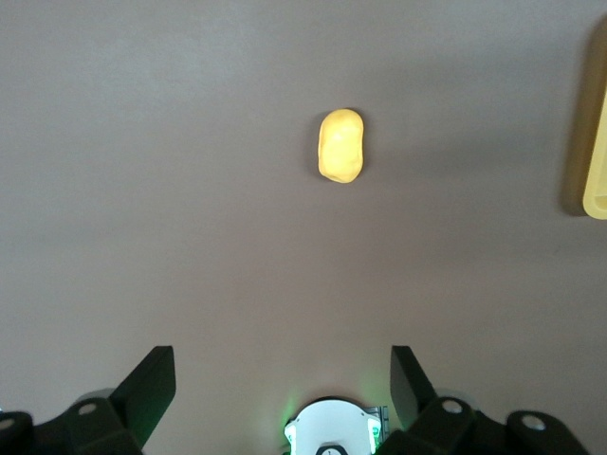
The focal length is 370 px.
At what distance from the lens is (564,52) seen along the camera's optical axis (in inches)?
17.14

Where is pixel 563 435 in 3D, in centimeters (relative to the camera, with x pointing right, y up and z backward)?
(6.6, -5.2, -9.3)

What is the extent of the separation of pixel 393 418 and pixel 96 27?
0.775m

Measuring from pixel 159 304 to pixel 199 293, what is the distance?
0.074 meters

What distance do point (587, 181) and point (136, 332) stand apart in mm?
723

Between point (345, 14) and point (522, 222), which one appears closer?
point (345, 14)

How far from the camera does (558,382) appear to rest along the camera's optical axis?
0.640 m

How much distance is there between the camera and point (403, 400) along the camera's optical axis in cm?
13.1

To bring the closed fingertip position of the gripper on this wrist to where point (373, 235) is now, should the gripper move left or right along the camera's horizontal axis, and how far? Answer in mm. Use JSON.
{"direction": "right", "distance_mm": 108}

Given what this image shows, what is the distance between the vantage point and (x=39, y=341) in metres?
0.646

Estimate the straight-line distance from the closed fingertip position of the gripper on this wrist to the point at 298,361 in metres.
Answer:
0.507

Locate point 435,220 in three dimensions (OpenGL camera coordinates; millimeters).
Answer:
(186, 16, -527)

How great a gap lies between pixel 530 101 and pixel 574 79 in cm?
5.3

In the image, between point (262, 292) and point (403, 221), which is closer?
point (403, 221)

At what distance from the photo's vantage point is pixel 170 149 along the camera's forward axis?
1.636ft

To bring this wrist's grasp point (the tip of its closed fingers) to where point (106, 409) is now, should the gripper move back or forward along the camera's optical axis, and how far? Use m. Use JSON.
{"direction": "back", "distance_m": 0.059}

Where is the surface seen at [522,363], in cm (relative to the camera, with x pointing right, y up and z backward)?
(37.1, -22.7, -62.6)

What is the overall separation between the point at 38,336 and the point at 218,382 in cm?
32.6

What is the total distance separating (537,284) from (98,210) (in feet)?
2.211

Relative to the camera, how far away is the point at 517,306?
580mm

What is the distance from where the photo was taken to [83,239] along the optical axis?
560mm

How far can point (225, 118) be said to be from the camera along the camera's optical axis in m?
0.480

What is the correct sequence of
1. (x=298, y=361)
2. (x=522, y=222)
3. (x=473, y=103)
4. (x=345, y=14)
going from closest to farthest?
(x=345, y=14), (x=473, y=103), (x=522, y=222), (x=298, y=361)

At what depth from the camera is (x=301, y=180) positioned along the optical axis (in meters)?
0.511

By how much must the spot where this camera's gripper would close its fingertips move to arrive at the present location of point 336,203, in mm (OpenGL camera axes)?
(53, 102, -359)

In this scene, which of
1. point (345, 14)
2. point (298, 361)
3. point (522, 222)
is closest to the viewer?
point (345, 14)

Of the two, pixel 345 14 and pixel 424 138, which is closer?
pixel 345 14
